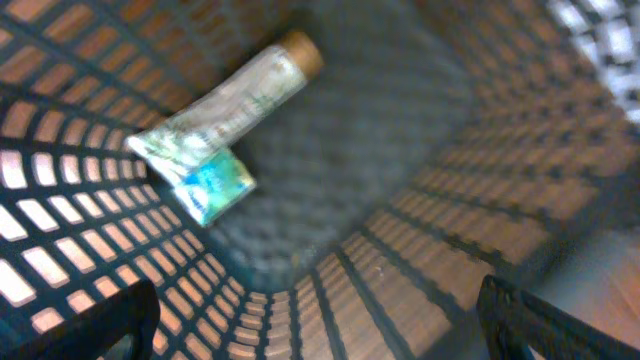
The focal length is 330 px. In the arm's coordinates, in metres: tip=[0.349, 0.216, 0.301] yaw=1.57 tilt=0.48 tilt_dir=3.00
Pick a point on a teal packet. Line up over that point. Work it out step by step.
Teal packet: at (221, 183)
Going straight down, the gripper lands at: (302, 213)
Gap right in the image ≈ -0.085 m
Gap up in the image ≈ 0.033 m
Image right, in the arm's axes = (cos(yaw), sin(yaw)) = (cos(1.57), sin(1.57)) = (0.001, 1.000)
Image up, in the arm's axes = (-sin(yaw), cos(yaw)) = (-1.000, 0.001)
Move = gap right × image right + gap up × image up = -0.085 × (0.001, 1.000) + 0.033 × (-1.000, 0.001) = (-0.033, -0.085) m
Target = tip + move = (0.349, 0.216) + (-0.033, -0.085) = (0.316, 0.131) m
Distance to move = √((-0.033)² + (-0.085)²) = 0.091 m
Lined up before the move (within 0.02 m)? 0.091 ≥ 0.02, so no
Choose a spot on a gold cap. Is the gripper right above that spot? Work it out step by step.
Gold cap: at (296, 43)
Going straight down, the gripper lands at: (302, 213)
Gap right in the image ≈ -0.008 m
Gap up in the image ≈ 0.177 m
Image right, in the arm's axes = (cos(yaw), sin(yaw)) = (cos(1.57), sin(1.57)) = (0.001, 1.000)
Image up, in the arm's axes = (-sin(yaw), cos(yaw)) = (-1.000, 0.001)
Move = gap right × image right + gap up × image up = -0.008 × (0.001, 1.000) + 0.177 × (-1.000, 0.001) = (-0.177, -0.008) m
Target = tip + move = (0.349, 0.216) + (-0.177, -0.008) = (0.172, 0.208) m
Distance to move = √((-0.177)² + (-0.008)²) = 0.177 m
Lined up (within 0.02 m)? 0.177 ≥ 0.02, so no
